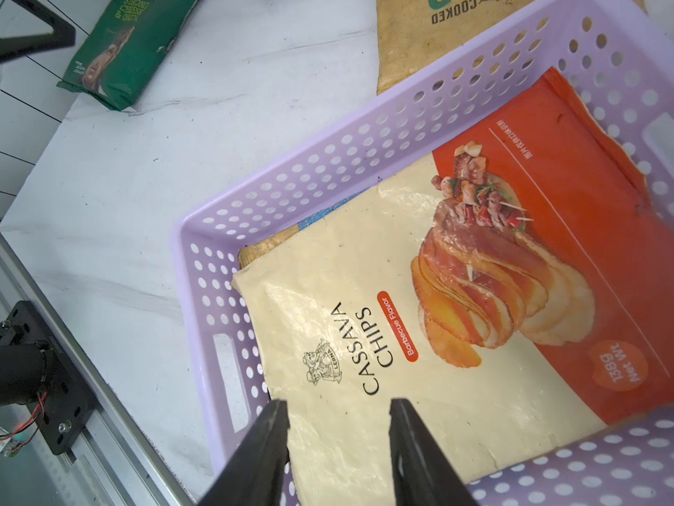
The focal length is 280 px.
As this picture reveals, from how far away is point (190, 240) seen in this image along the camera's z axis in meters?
0.240

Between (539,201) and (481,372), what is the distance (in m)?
0.110

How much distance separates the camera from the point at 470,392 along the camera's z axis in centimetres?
18.4

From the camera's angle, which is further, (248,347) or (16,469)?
(16,469)

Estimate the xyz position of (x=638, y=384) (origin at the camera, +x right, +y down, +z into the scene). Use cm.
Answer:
(17.8, 7.2, 16.6)

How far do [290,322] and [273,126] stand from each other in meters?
0.220

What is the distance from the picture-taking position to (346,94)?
0.308 metres

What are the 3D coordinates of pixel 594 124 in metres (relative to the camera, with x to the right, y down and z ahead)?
(0.169, -0.079, 0.185)

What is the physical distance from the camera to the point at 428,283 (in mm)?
204

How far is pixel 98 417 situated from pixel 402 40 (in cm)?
50.2

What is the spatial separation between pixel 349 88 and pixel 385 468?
1.060 ft

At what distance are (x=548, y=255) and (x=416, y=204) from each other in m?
0.088

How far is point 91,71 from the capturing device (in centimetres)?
40.7

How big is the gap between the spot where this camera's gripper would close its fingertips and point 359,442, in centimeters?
12.0

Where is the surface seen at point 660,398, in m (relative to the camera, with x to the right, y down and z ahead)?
(0.189, 0.079, 0.164)

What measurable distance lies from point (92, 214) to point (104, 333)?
0.159 m

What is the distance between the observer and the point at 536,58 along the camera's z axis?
213 millimetres

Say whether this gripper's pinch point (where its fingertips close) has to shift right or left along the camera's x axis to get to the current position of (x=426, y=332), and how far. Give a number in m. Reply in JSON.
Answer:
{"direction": "right", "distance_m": 0.062}

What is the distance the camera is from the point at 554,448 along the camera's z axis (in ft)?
0.605

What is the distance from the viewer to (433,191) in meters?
0.205

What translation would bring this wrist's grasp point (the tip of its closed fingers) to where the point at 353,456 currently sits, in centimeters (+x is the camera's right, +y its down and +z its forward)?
(1.0, 7.7, 9.5)

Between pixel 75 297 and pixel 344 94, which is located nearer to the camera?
pixel 344 94

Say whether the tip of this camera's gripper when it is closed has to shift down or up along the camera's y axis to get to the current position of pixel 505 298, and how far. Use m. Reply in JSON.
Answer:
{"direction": "up", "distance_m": 0.023}

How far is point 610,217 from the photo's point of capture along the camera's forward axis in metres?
0.172

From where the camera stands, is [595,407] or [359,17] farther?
[359,17]

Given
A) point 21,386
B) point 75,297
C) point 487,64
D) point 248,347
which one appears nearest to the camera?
point 487,64

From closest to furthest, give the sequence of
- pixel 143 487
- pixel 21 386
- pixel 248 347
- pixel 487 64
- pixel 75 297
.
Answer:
pixel 487 64 → pixel 248 347 → pixel 143 487 → pixel 21 386 → pixel 75 297
